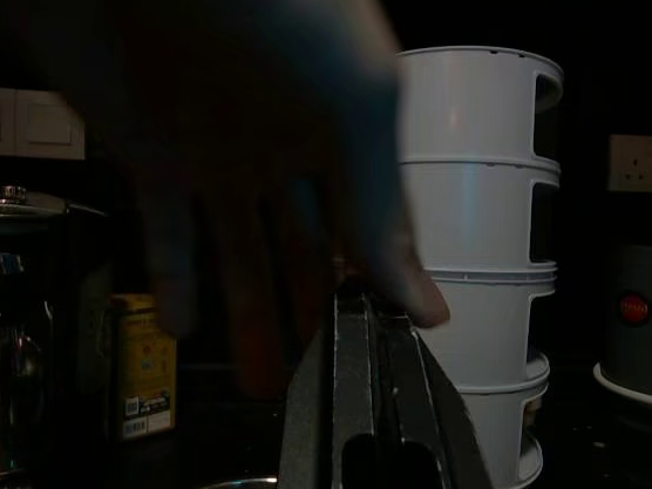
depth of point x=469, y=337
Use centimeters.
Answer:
42.5 cm.
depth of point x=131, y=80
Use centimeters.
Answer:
11.7 cm.
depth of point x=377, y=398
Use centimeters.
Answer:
7.4 cm.
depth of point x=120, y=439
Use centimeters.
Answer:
50.3 cm.
